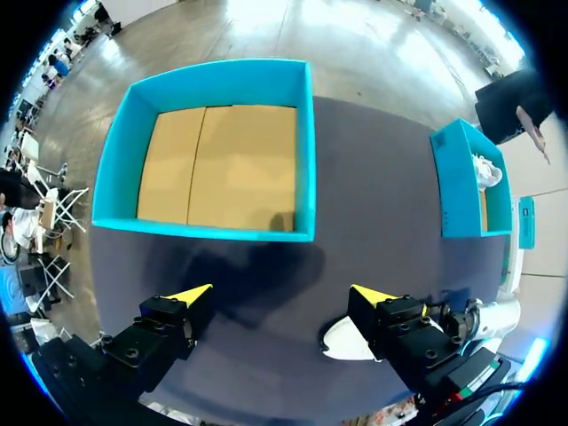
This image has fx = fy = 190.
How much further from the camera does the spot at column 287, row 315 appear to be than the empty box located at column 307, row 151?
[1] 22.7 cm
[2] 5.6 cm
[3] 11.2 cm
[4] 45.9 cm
3
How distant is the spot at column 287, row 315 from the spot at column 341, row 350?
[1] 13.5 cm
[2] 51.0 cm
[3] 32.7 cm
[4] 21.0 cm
1
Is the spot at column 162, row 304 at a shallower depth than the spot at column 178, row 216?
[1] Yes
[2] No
1
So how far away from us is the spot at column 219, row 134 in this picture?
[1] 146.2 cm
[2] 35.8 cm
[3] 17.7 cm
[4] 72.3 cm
2
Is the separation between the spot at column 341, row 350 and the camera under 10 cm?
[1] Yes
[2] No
2
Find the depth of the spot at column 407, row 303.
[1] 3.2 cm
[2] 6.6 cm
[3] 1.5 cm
2
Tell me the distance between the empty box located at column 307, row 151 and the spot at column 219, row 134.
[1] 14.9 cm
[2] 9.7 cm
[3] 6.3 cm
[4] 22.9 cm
4
